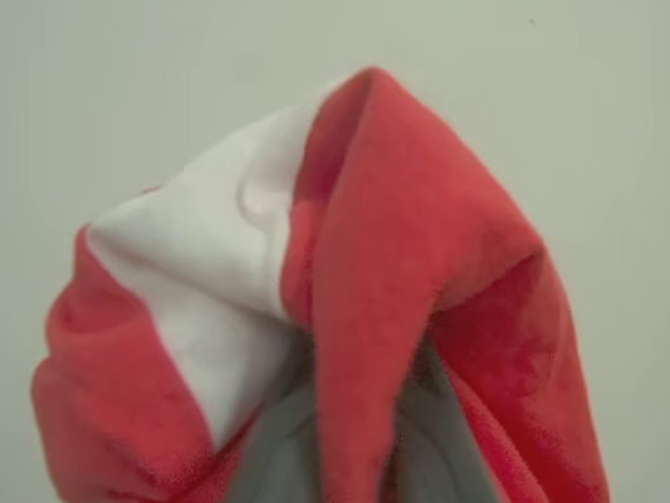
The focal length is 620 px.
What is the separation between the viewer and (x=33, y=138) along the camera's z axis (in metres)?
0.416

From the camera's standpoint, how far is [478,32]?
0.487 m

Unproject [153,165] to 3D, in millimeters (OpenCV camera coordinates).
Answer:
(-127, -61, 447)

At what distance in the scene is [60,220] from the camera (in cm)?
43.4

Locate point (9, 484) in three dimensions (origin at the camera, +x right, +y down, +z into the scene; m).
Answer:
(-0.232, 0.167, 0.459)

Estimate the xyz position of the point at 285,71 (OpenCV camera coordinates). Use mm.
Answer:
(-36, -135, 460)

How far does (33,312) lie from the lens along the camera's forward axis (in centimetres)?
44.0

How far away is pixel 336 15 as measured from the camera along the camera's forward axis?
0.467m

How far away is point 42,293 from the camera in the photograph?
440 millimetres

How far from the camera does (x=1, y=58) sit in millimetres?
400

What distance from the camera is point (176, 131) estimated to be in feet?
1.468

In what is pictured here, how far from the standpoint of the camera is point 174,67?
0.438 metres
